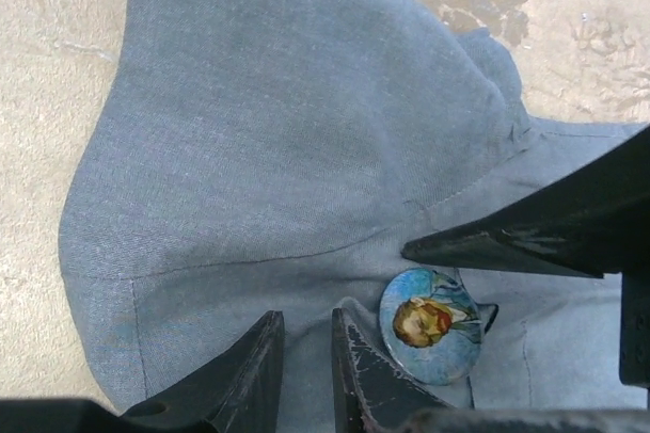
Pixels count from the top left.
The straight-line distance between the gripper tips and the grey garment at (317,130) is 6cm.
